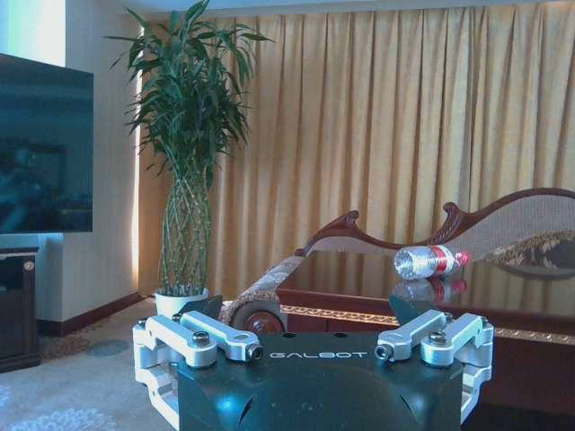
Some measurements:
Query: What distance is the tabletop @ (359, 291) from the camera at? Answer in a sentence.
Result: From the lens, the tabletop @ (359, 291) is about 62.1 centimetres away.
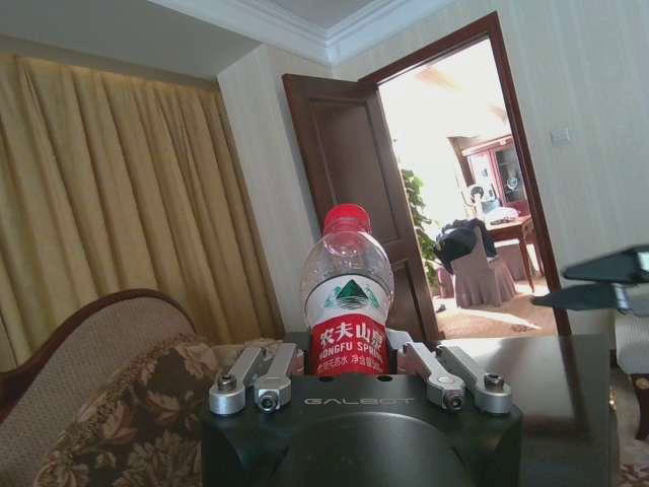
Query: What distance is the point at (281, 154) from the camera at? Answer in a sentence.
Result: From the lens, the point at (281, 154) is about 232.9 centimetres away.
